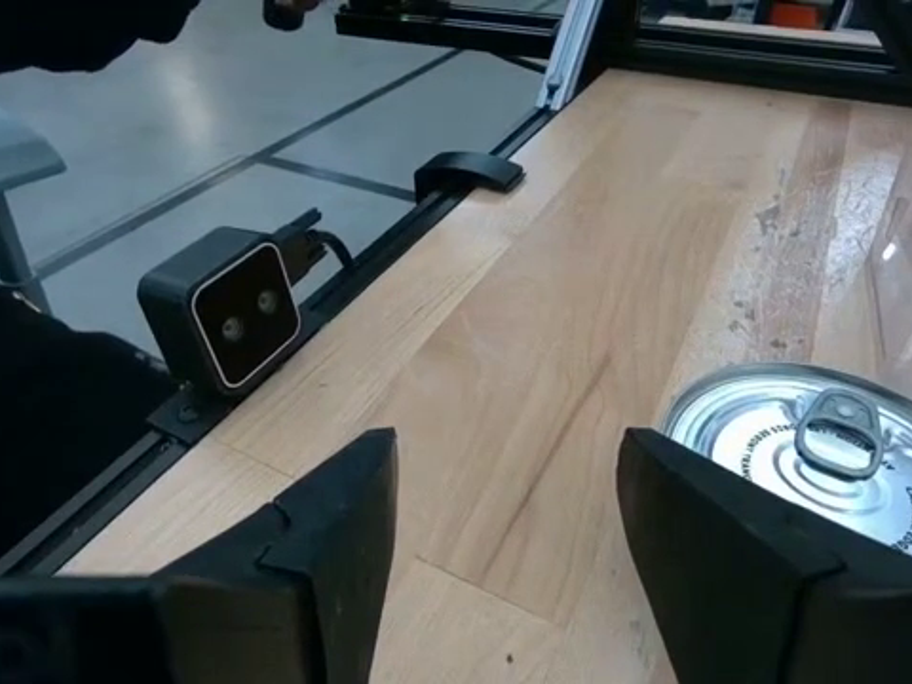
(1) The can sideways from the fingers: how far? [cm] Digits only. Use signs: + is right.
Solution: +8.8
(2) Estimate how much forward motion is left before the fingertips come level with the can. [cm] Digits only.
Solution: 5.7
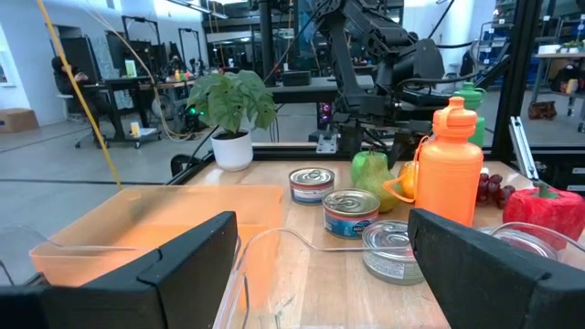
(3) The silver can at (390, 265) sideways from the fingers: how far? [cm] Digits only. Use signs: + is right.
Solution: +9.6
(4) Estimate how much forward motion is left before the fingertips come level with the green pear at (375, 175). [cm] Digits only.
Solution: 34.4
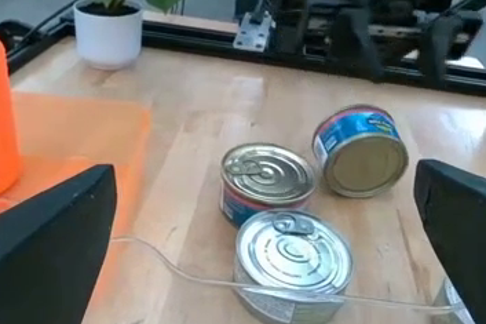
(5) The tin can at (269, 182) sideways from the fingers: how far? [cm] Digits only. Count right as positive.
Solution: +2.9
(6) Estimate how much forward motion is left before the fingertips come level with the tin can at (269, 182). [cm] Digits only.
Solution: 23.7
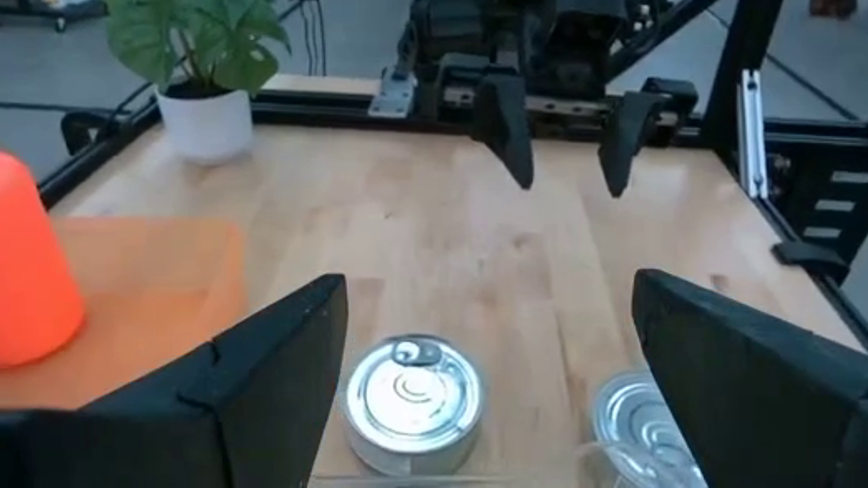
(7) The silver tuna can at (410, 402) sideways from the fingers: how far? [cm] Digits only. Use signs: + is right.
Solution: -2.8
(8) Estimate how much forward motion is left before the fingertips come level with the silver tuna can at (410, 402). [cm] Digits only.
Solution: 15.9
